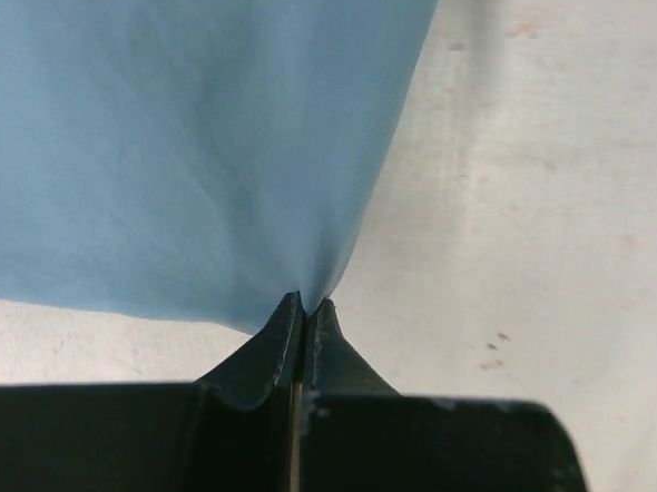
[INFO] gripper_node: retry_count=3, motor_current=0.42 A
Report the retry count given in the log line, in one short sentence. The retry count is 3.
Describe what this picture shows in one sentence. A dark two-fingered gripper is at the edge of a piece of blue fabric, above a pale, marked surface.
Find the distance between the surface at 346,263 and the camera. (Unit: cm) The z-distance from the camera to the surface at 346,263 is 19.0 cm.
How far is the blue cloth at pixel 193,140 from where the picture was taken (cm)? The distance from the camera to the blue cloth at pixel 193,140 comes out to 16.9 cm.
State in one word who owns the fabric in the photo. Unknown
